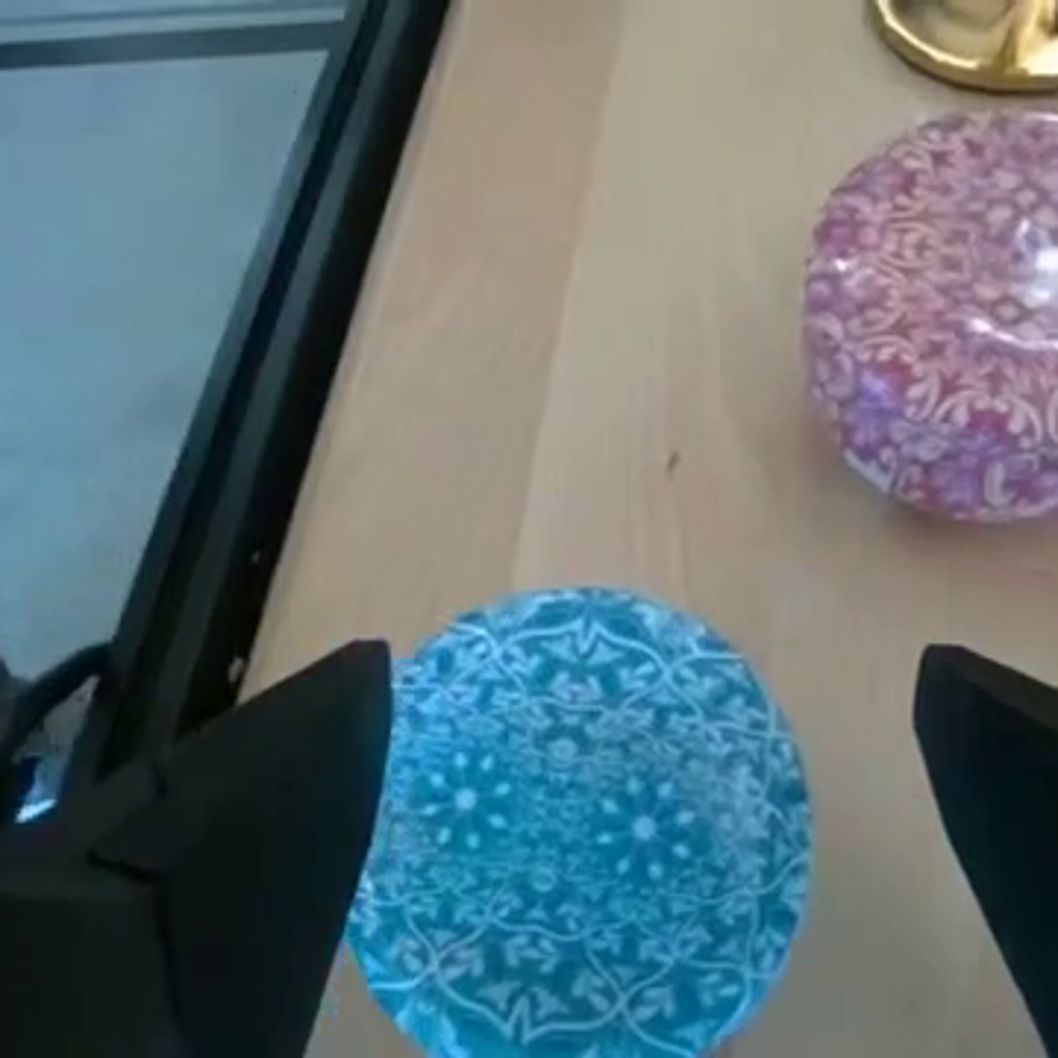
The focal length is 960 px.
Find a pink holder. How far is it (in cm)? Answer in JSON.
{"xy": [1030, 307], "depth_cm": 13.5}
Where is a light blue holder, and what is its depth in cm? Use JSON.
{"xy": [577, 815], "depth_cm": 11.4}
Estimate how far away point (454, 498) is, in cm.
18.8
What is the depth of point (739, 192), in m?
0.206
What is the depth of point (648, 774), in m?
0.114
